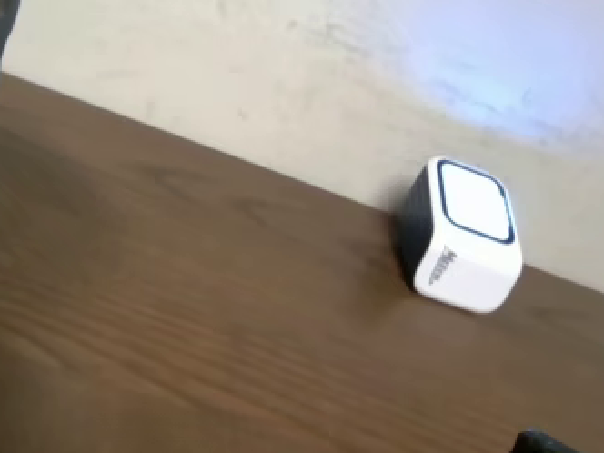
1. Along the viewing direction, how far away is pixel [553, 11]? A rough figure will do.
About 56 cm.
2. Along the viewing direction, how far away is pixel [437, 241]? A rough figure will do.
About 50 cm.
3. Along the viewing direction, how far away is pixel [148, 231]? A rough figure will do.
About 43 cm.
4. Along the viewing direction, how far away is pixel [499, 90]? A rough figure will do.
About 59 cm.
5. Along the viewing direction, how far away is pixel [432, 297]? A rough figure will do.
About 53 cm.
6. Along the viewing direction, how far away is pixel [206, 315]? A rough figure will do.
About 38 cm.
